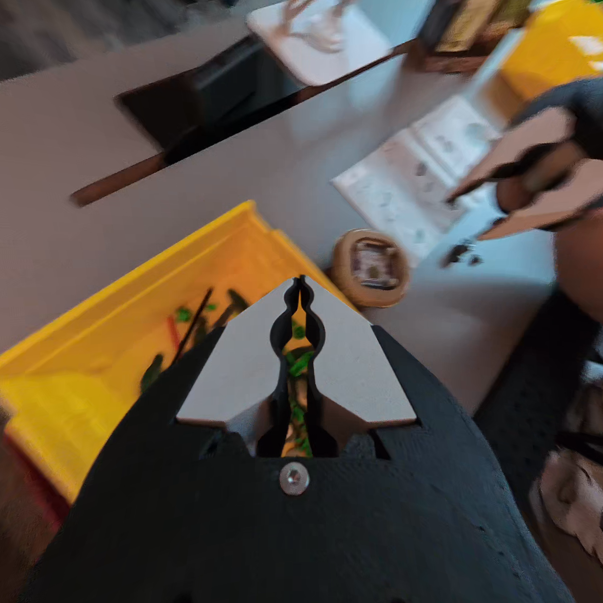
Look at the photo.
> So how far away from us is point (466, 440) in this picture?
60mm
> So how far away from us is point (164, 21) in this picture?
1258mm
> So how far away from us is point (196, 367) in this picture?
80mm
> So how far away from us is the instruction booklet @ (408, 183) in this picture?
409mm
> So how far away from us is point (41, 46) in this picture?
1069mm
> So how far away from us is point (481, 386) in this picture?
348mm
